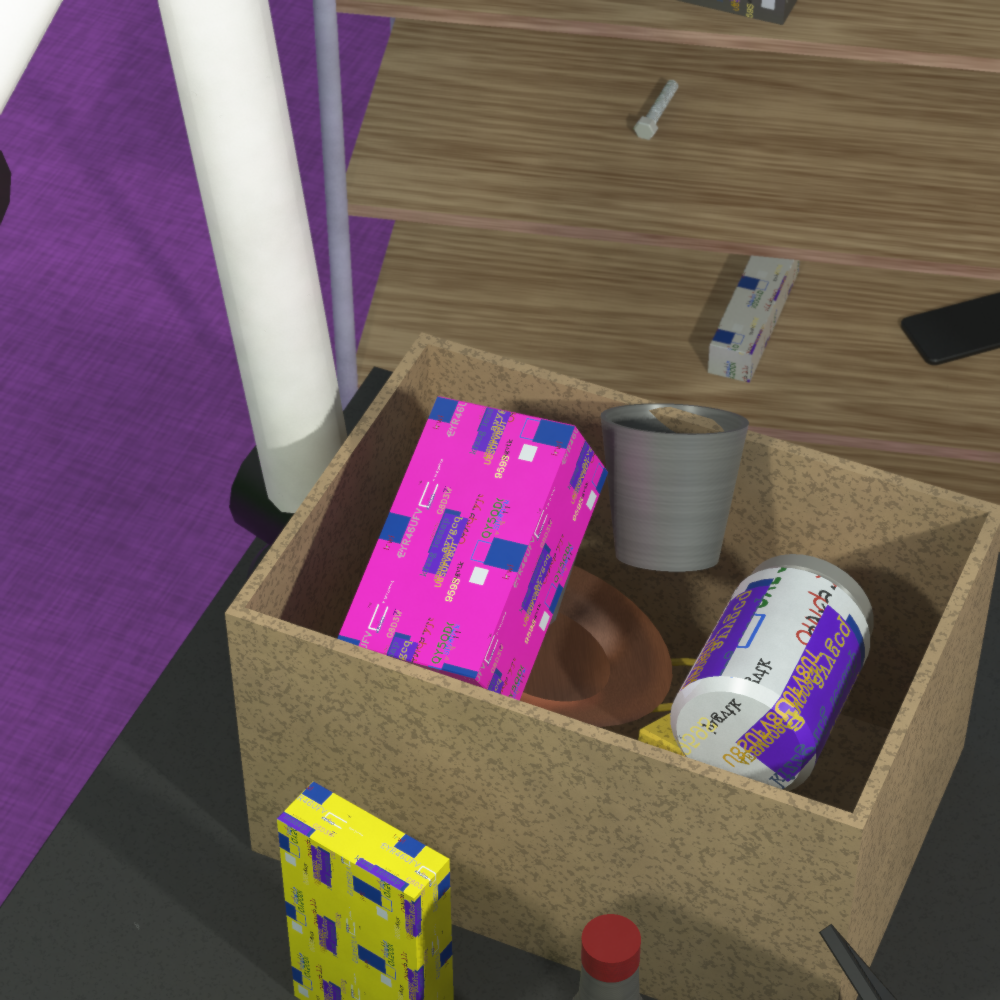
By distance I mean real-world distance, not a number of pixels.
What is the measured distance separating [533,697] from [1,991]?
364 millimetres

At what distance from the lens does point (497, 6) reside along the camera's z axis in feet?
7.81

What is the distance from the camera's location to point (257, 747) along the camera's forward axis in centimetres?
163.5

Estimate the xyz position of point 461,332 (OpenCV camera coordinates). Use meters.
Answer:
(-0.039, -0.169, 2.768)

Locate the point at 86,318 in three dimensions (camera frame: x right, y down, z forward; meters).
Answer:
(-0.474, -0.208, 3.150)

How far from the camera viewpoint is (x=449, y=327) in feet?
9.10

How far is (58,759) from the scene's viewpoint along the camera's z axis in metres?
2.69

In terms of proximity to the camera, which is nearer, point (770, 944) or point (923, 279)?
point (770, 944)

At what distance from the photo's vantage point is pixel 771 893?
1518 millimetres

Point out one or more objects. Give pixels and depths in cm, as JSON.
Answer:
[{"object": "cup", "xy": [670, 485], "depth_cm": 160.5}, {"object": "jar", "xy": [775, 671], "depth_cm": 153.0}]

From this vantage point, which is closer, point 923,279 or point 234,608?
point 234,608

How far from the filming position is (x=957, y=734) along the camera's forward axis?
5.639 ft

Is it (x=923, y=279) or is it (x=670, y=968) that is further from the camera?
(x=923, y=279)

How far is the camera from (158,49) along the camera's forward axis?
11.523ft

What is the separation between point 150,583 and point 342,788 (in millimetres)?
1264

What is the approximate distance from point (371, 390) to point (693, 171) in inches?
26.67

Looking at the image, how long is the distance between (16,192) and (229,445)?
1.718 ft

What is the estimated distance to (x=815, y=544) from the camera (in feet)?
5.54
